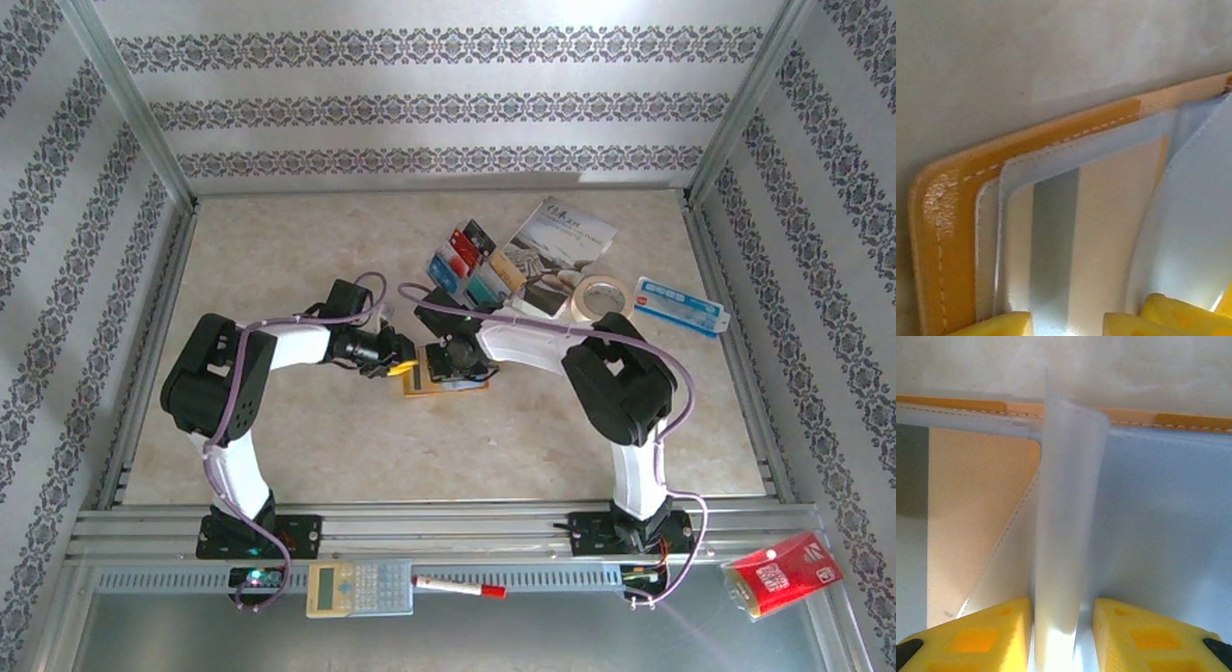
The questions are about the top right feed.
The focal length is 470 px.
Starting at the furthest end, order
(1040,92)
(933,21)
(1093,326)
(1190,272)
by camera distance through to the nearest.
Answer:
(1190,272)
(1093,326)
(1040,92)
(933,21)

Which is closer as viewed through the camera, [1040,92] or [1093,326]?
[1040,92]

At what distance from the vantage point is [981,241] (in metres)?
0.08

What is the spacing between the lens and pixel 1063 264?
0.10 m

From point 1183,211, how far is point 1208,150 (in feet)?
0.06

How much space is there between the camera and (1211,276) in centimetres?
14.2

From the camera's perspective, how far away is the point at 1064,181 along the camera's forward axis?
9.0 cm

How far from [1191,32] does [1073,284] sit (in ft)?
0.23

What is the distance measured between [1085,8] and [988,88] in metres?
0.03

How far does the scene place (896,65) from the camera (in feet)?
0.21

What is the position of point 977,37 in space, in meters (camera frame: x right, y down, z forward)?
(-0.013, -0.020, 0.072)

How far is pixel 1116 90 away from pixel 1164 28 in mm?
20

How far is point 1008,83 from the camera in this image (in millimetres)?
80

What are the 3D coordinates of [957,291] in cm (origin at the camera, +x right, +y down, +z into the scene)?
(-1.8, 2.1, 8.0)

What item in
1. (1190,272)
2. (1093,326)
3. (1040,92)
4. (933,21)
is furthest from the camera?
(1190,272)

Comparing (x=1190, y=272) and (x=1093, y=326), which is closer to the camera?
(x=1093, y=326)

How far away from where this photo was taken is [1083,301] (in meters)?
0.11

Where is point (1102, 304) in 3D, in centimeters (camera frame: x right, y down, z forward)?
(1.0, 3.5, 11.7)

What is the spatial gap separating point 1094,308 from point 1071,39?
6.6cm

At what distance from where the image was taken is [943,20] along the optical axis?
67 millimetres

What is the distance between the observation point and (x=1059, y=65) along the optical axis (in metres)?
0.09

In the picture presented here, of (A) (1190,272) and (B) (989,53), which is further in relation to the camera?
(A) (1190,272)

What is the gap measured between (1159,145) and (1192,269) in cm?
4.6
